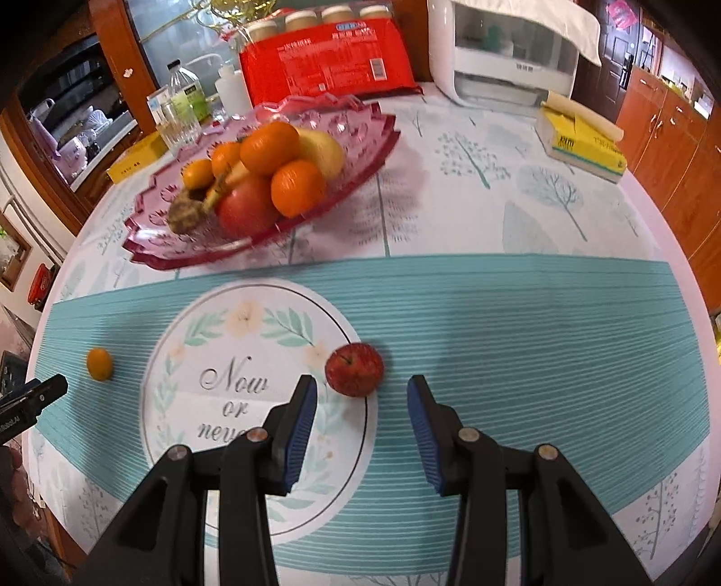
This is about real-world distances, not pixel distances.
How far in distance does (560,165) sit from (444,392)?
1.137 ft

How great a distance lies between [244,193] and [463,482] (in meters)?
0.217

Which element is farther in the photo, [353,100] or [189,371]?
[353,100]

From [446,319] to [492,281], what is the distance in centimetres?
5.2

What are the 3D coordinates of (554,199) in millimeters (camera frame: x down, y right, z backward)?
(-122, 214, -232)

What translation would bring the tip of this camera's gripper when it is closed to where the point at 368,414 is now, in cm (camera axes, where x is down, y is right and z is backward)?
(2.8, 0.3, -3.1)

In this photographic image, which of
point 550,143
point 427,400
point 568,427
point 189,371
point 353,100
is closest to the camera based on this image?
point 427,400

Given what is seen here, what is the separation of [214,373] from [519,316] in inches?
9.06

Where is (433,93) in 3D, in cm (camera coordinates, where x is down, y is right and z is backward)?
(-40.9, 13.6, -38.8)

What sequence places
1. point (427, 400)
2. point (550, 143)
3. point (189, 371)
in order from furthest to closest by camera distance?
point (550, 143) > point (189, 371) > point (427, 400)

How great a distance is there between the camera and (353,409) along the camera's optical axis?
0.163 meters

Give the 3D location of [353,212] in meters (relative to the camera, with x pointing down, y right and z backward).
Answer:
(-0.089, -0.008, -0.241)

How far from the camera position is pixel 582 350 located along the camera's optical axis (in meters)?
0.159

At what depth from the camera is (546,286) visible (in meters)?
0.187

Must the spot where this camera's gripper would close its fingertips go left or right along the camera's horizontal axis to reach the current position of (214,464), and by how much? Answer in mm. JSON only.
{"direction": "left", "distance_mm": 46}

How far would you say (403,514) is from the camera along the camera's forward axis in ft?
0.422

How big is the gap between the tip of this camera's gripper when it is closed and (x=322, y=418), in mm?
52

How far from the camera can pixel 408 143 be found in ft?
0.969

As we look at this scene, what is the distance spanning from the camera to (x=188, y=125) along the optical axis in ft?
1.150

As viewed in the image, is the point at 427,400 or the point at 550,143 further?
the point at 550,143

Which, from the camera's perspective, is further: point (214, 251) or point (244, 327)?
point (244, 327)

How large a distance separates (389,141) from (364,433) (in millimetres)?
205

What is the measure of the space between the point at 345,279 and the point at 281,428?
14.1 centimetres

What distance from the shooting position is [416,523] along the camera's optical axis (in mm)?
125

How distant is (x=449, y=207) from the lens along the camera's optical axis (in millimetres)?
234

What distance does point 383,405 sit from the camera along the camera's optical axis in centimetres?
16.2

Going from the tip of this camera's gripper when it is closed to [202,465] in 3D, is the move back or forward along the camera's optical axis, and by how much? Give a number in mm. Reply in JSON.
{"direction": "back", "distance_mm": 65}
